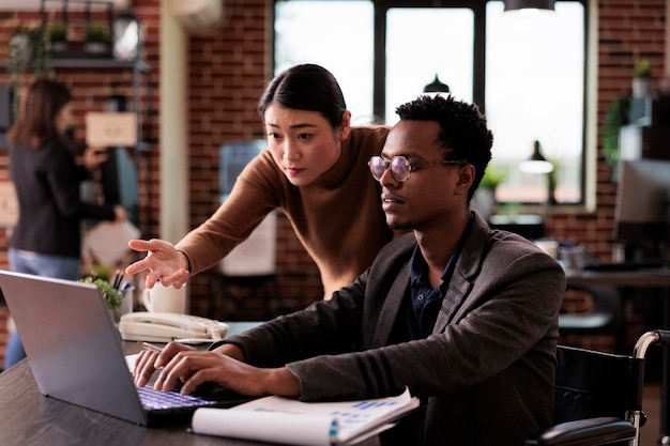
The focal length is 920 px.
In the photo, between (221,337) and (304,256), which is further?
(304,256)

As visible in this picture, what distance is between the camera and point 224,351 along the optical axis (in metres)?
1.72

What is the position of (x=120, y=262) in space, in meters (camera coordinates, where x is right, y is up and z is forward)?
(-1.25, -0.23, 5.38)

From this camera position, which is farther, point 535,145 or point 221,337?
point 535,145

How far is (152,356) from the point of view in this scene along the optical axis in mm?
1558

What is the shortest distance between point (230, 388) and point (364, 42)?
5621 mm

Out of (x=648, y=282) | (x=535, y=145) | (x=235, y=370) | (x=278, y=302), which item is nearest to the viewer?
(x=235, y=370)

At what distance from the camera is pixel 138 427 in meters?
1.36

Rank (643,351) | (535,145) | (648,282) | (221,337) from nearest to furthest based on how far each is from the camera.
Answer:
(643,351) → (221,337) → (648,282) → (535,145)

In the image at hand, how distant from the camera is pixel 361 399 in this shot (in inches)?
55.8

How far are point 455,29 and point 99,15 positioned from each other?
8.65 ft

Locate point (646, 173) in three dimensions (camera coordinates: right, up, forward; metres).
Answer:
(1.46, 0.23, 4.32)

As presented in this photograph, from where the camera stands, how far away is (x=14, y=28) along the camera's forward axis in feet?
17.7

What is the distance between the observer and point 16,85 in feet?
17.0

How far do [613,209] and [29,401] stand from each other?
18.8 ft

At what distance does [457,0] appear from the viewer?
6.72 m

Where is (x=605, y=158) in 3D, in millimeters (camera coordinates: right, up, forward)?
(1936, 460, 6621)

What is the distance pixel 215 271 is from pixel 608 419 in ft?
16.2

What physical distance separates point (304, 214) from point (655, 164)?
7.93 ft

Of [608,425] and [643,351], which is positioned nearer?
[608,425]

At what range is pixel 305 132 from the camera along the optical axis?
7.20 ft

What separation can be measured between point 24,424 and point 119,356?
8.7 inches

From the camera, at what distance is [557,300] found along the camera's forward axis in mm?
1632
